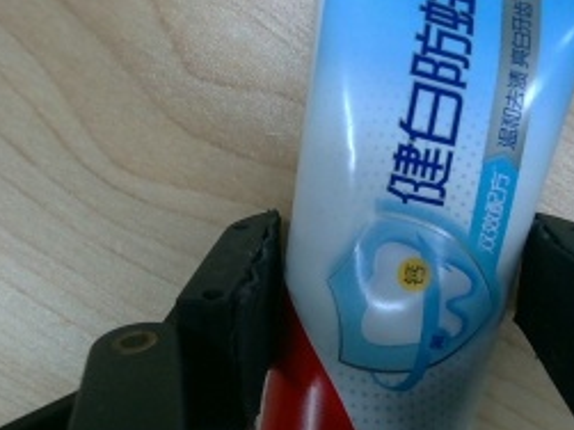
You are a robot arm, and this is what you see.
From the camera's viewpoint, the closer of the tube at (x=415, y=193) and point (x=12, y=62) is the tube at (x=415, y=193).
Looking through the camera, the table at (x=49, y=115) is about 0.110 meters away.
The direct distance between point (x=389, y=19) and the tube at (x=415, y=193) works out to 0.031 meters.
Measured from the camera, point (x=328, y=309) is 0.081 meters away.
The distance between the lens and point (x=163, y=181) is 0.109 meters.
